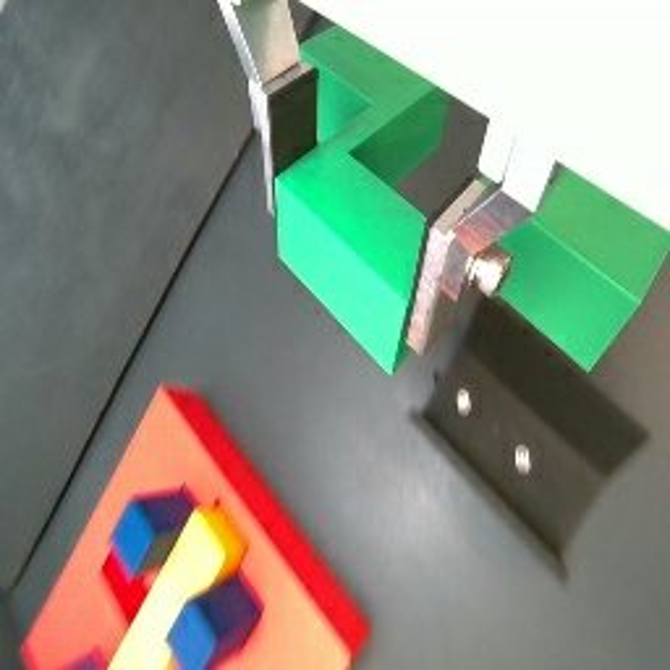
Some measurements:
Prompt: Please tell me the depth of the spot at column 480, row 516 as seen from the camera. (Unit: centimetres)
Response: About 30.7 cm

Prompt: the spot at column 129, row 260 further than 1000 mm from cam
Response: No

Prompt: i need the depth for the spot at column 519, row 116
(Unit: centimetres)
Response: About 6.9 cm

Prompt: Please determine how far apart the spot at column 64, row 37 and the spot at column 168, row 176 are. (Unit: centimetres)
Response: About 11.9 cm

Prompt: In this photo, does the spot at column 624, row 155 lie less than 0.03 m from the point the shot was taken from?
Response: No

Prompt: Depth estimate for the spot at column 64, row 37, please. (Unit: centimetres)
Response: About 36.0 cm

